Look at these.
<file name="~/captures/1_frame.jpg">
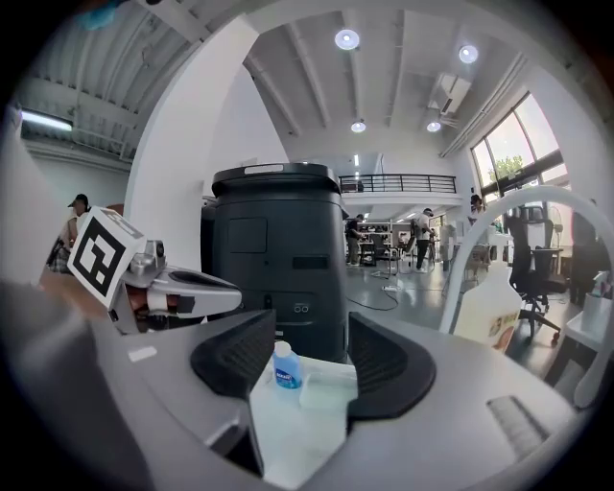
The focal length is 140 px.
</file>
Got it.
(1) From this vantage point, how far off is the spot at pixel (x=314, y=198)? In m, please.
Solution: Roughly 0.49 m
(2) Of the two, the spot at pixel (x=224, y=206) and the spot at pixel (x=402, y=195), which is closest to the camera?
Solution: The spot at pixel (x=224, y=206)
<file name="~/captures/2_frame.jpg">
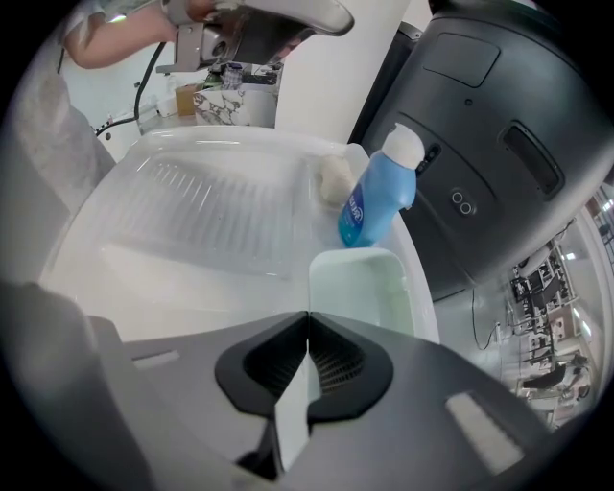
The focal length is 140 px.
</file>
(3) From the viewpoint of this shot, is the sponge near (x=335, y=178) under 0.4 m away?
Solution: Yes
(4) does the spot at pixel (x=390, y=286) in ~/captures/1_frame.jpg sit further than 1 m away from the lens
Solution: Yes
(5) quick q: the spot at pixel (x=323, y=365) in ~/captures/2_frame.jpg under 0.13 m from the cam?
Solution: Yes
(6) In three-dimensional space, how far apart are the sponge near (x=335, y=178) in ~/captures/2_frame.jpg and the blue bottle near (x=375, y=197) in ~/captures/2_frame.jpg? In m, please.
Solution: Roughly 0.08 m
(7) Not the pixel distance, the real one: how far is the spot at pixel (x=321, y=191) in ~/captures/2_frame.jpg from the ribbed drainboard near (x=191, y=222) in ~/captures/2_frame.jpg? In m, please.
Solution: Roughly 0.17 m
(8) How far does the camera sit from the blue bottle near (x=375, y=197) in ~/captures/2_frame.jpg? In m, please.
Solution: Roughly 0.11 m
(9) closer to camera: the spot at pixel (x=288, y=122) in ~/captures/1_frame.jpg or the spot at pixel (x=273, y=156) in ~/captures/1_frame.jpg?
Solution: The spot at pixel (x=273, y=156) in ~/captures/1_frame.jpg
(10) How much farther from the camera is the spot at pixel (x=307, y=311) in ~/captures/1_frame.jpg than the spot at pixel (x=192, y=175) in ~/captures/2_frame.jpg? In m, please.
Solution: 0.30 m
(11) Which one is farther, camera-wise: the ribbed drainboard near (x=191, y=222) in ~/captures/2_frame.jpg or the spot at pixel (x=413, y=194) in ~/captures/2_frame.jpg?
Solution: The ribbed drainboard near (x=191, y=222) in ~/captures/2_frame.jpg
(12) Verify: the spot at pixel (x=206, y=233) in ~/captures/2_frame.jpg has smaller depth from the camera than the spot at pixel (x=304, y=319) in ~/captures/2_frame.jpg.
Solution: No
